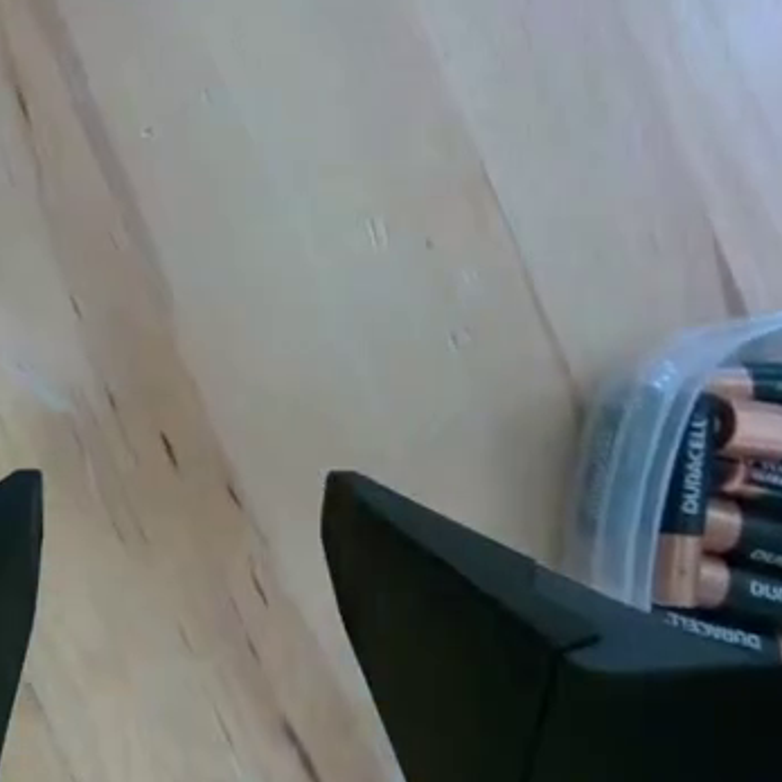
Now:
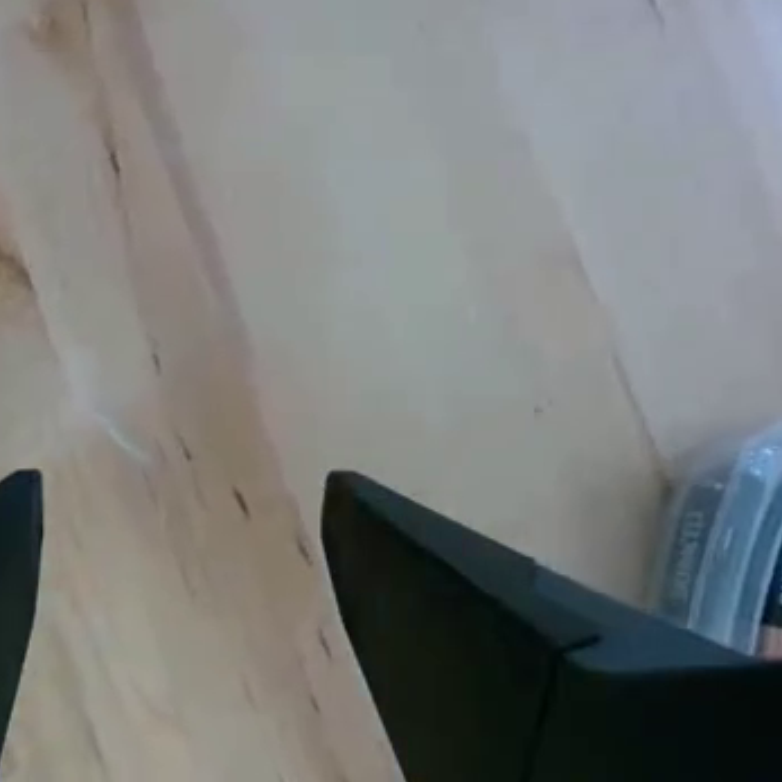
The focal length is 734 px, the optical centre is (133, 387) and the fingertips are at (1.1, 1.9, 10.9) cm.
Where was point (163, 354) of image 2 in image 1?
[84, 306]
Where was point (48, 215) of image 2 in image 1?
out of view
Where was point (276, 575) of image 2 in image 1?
[205, 519]
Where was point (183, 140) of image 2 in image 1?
[90, 80]
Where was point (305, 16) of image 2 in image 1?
out of view
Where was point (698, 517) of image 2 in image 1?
[608, 437]
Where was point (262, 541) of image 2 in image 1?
[190, 485]
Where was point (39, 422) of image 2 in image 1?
out of view
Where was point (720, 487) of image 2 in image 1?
[625, 406]
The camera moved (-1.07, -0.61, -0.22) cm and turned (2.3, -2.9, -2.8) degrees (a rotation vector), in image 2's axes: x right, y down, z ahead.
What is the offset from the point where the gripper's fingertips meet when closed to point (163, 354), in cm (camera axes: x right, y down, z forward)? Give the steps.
Match in image 1: (84, 306)
Lens distortion: small
With the camera's turn undone = (84, 306) rotated by (-2.3, 2.9, 2.8) degrees = (125, 334)
Disparity in x = 125 - 163 = -38 px
Pixels from centre = 125 - 133 = -8 px
Depth = (focal length * move right - pixels from centre * move ahead) / disparity = (734 * (-1.07) - (-8) * (-0.22)) / (-38) = (-785.38 - 1.76) / (-38) = -787.14 / (-38) = 20.7 cm
Right of the camera = (x - centre x) * depth / focal length = (163 - 133) * 20.7 / 734 = 0.8 cm
Down from the camera = (y - centre y) * depth / focal length = (354 - 387) * 20.7 / 734 = -0.9 cm
Offset = (right, down, depth) - fingertips = (0.8, -0.9, 20.7) - (1.1, 1.9, 10.9) = (-0.3, -2.8, 9.8) cm
Between the fingers? no
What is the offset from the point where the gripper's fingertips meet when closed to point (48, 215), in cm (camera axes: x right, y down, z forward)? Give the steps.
Match in image 1: out of view, so can't triangulate
Estimated depth: about 20.4 cm
Right of the camera = (x - centre x) * depth / focal length = (48 - 133) * 20.4 / 734 = -2.4 cm
Down from the camera = (y - centre y) * depth / focal length = (215 - 387) * 20.4 / 734 = -4.8 cm
Offset = (right, down, depth) - fingertips = (-2.4, -4.8, 20.4) - (1.1, 1.9, 10.9) = (-3.5, -6.7, 9.5) cm
Between the fingers? no
